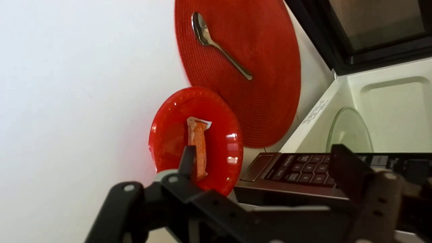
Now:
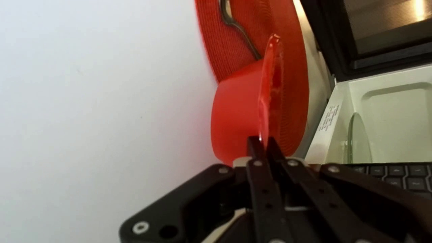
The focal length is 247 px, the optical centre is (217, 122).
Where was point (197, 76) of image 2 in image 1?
[176, 88]
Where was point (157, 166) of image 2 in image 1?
[143, 152]
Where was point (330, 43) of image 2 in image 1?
[325, 41]
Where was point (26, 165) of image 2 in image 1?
[63, 150]
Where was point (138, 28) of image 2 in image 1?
[129, 61]
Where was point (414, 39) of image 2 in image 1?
[409, 34]
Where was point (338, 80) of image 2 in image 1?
[338, 74]
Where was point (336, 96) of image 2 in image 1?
[330, 91]
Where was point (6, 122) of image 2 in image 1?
[52, 128]
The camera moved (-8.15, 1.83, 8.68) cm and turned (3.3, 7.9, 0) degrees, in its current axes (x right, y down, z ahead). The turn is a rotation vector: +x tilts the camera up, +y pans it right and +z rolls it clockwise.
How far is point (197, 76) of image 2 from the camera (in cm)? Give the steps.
In image 1: (176, 88)
Lens distortion: small
Without the rotation = (176, 88) rotated by (-3.3, -7.9, 0) degrees = (140, 102)
Parallax in x = 140 − 197 = -57 px
Pixels from centre = 140 − 217 = -77 px
Depth = (focal length × move right − pixels from centre × move ahead) ÷ parallax = (247 × (-8.15) − (-77) × 8.68) ÷ (-57) = (-2013.05 − (-668.36)) ÷ (-57) = -1344.69 ÷ (-57) = 23.6 cm
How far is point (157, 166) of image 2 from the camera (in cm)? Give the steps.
In image 1: (143, 152)
Lens distortion: small
Without the rotation = (143, 152) rotated by (-3.3, -7.9, 0) degrees = (103, 169)
Parallax in x = 103 − 157 = -54 px
Pixels from centre = 103 − 217 = -114 px
Depth = (focal length × move right − pixels from centre × move ahead) ÷ parallax = (247 × (-8.15) − (-114) × 8.68) ÷ (-54) = (-2013.05 − (-989.52)) ÷ (-54) = -1023.53 ÷ (-54) = 19.0 cm
